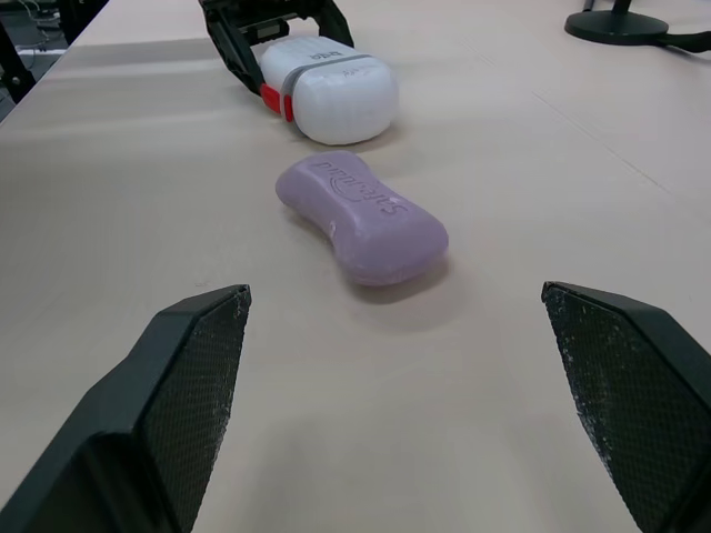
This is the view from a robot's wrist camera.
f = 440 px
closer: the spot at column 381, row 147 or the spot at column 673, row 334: The spot at column 673, row 334
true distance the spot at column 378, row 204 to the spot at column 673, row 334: 4.8 inches
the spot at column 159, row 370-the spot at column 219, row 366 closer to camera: The spot at column 159, row 370
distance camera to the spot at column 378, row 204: 7.0 inches
